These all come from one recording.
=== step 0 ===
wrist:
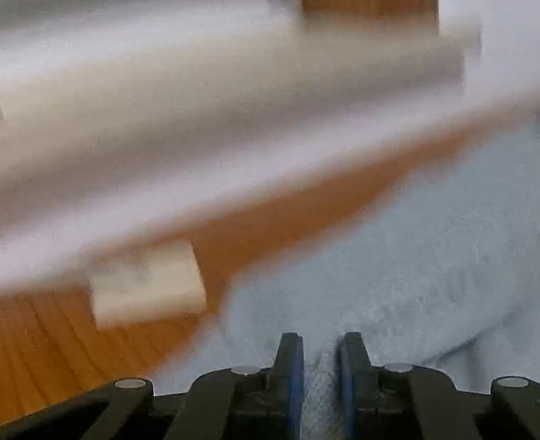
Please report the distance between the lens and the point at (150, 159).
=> 36.1cm
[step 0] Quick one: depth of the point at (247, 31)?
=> 43.4cm
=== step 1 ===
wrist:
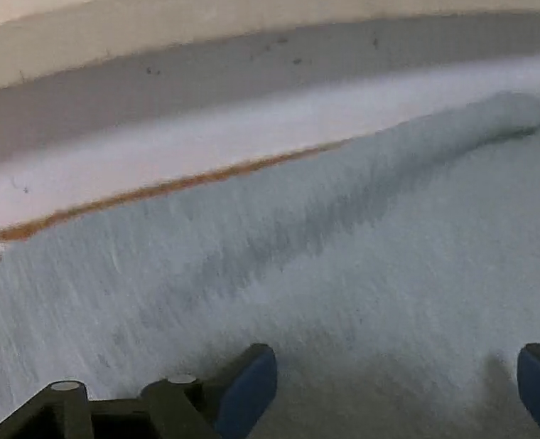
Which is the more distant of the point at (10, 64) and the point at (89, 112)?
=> the point at (89, 112)
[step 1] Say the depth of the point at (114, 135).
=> 26.4cm
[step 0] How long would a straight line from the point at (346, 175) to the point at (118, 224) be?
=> 18.9cm
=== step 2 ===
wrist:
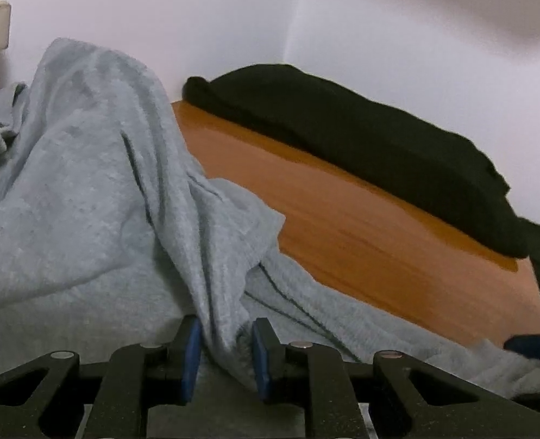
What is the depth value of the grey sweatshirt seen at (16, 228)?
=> 14.4cm
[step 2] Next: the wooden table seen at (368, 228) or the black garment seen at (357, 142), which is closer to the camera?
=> the wooden table
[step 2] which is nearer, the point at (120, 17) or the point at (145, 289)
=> the point at (145, 289)
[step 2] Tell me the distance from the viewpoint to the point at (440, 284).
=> 25.6cm
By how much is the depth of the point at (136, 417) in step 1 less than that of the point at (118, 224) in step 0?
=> 26.8cm
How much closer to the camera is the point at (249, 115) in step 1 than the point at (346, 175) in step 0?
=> 14.7cm
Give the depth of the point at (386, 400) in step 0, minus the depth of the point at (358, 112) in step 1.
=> -21.7cm
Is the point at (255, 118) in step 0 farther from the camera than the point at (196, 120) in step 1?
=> yes
